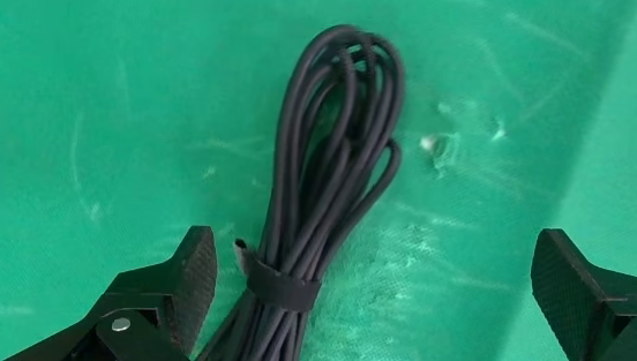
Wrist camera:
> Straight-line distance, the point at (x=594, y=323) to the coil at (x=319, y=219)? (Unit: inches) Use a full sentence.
The Euclidean distance from the point at (x=594, y=323) to the coil at (x=319, y=219) measures 3.6 inches.
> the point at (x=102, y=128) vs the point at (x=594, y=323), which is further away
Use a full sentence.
Looking at the point at (x=102, y=128) and the point at (x=594, y=323), the one further back is the point at (x=102, y=128).
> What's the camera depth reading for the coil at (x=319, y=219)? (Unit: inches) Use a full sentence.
The coil at (x=319, y=219) is at a depth of 6.9 inches.
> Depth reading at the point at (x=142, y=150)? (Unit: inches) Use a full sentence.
The distance between the lens and the point at (x=142, y=150) is 7.8 inches.
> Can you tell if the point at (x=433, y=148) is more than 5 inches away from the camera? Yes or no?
yes
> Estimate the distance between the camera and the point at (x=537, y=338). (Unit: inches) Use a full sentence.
Seen from the camera, the point at (x=537, y=338) lies at a depth of 7.7 inches.
